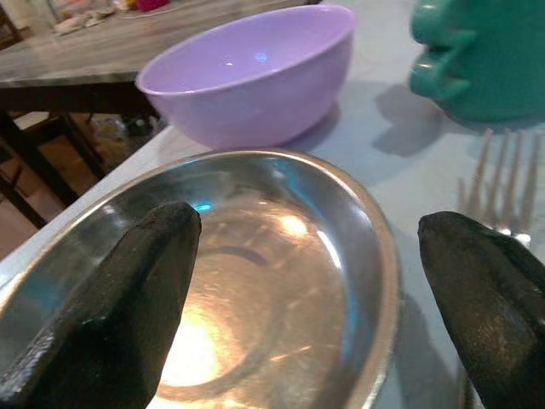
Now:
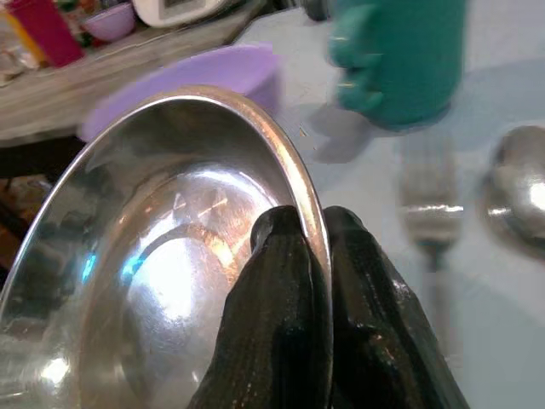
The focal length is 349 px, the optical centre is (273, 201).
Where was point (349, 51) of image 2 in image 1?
[436, 25]
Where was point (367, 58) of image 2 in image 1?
[457, 36]
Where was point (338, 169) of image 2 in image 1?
[395, 162]
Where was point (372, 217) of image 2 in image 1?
hidden
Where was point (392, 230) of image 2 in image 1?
hidden
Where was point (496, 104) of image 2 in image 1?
out of view
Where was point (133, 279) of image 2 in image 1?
hidden
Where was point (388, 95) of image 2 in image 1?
[475, 85]
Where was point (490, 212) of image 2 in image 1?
out of view
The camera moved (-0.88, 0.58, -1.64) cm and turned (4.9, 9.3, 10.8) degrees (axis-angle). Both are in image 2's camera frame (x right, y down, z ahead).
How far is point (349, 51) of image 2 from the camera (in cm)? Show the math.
In image 1: (436, 25)
Lens distortion: small
With the camera's turn undone = (436, 25) rotated by (-4.9, -9.3, -10.8) degrees = (338, 49)
Shift in x = 338 - 349 = -11 px
Pixels from centre = 338 - 273 = 65 px
Depth = (focal length * move right - pixels from centre * move ahead) / shift = (349 * (-0.88) - 65 * (-1.64)) / (-11) = (-307.12 - (-106.6)) / (-11) = -200.52 / (-11) = 18.2 cm
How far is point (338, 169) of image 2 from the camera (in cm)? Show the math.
In image 1: (395, 162)
Lens distortion: small
With the camera's turn undone = (395, 162) rotated by (-4.9, -9.3, -10.8) degrees = (328, 177)
Shift in x = 328 - 338 = -10 px
Pixels from centre = 328 - 273 = 55 px
Depth = (focal length * move right - pixels from centre * move ahead) / shift = (349 * (-0.88) - 55 * (-1.64)) / (-10) = (-307.12 - (-90.2)) / (-10) = -216.92 / (-10) = 21.7 cm
